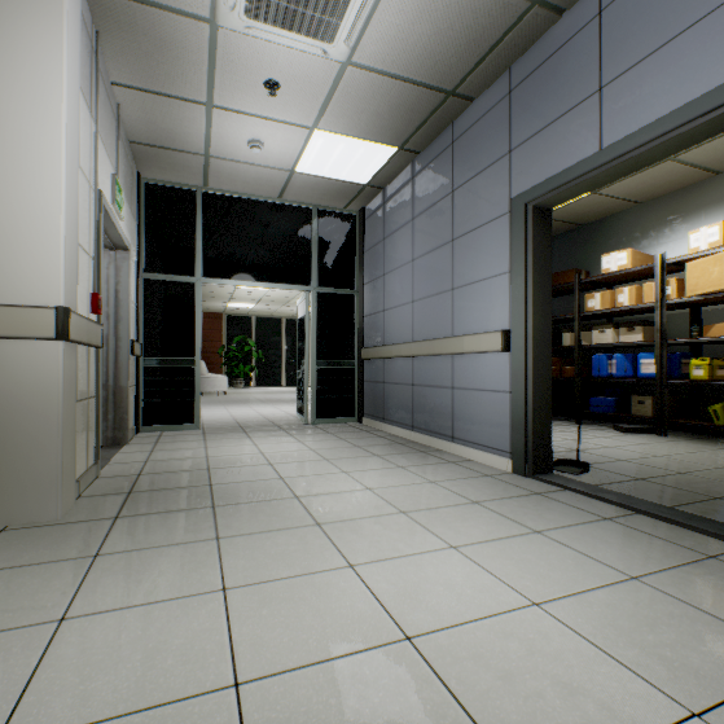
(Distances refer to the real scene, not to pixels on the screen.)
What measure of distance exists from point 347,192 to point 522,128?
2.98m

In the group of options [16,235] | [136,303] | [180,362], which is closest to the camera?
[16,235]

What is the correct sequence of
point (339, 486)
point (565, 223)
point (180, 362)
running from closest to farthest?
point (339, 486), point (180, 362), point (565, 223)

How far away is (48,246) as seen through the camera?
2244 millimetres

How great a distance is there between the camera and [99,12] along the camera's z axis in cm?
290

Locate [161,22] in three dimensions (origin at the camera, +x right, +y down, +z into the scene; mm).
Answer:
(-1433, -2426, 2986)

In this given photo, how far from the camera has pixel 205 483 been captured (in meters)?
2.95

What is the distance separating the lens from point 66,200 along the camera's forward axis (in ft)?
7.57

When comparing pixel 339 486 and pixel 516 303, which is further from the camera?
pixel 516 303

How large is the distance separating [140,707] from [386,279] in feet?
16.5

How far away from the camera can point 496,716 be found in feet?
3.18

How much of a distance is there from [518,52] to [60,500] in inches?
172

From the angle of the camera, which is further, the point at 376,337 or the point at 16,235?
the point at 376,337

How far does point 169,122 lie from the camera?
418 cm

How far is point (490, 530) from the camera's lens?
82.8 inches

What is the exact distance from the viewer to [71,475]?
2432 millimetres

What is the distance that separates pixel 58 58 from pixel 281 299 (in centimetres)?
1254

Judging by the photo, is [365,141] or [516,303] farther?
[365,141]

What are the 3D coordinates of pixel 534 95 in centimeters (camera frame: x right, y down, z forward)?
(131, -202, 315)

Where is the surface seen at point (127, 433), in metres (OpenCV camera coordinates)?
(-2.53, 0.77, 4.49)

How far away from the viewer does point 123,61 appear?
11.0 ft

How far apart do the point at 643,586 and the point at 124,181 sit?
5250mm

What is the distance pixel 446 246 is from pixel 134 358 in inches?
153
